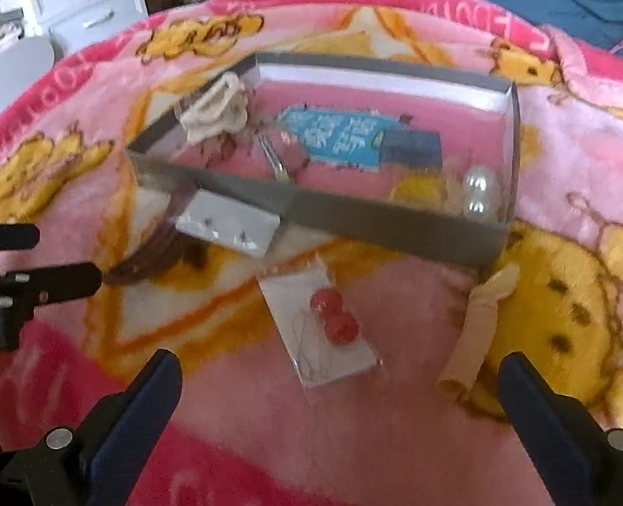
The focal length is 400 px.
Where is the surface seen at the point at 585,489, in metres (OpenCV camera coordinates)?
(0.052, 0.047, 0.053)

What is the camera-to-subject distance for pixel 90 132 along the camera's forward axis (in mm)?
428

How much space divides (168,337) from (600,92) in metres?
0.507

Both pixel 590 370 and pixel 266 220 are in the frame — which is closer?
pixel 590 370

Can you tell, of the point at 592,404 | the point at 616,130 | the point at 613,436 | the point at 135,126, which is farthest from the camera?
the point at 135,126

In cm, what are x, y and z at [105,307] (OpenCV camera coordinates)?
(-13.9, 3.7, 23.8)

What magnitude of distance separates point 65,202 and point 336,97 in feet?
0.975

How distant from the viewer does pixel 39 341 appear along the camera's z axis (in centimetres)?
22.3

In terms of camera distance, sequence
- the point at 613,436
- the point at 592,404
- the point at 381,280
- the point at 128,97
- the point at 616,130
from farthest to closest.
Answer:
the point at 128,97, the point at 616,130, the point at 381,280, the point at 592,404, the point at 613,436

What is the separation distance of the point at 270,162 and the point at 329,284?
0.387 ft

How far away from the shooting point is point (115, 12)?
1246mm

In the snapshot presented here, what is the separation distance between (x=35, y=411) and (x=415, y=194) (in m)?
0.294

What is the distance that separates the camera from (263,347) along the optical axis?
0.209 meters

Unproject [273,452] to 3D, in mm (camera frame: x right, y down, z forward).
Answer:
(-19, 93, 167)

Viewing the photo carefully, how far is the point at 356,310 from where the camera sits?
21.9 centimetres

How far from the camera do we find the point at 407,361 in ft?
0.633

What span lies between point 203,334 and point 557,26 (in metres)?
0.594

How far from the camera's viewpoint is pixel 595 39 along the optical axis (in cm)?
41.7

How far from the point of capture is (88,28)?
3.821 ft

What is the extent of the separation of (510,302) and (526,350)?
0.111ft

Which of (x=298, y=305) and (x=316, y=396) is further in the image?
(x=298, y=305)

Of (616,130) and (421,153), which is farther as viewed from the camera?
(616,130)

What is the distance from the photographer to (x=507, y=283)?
0.653 ft
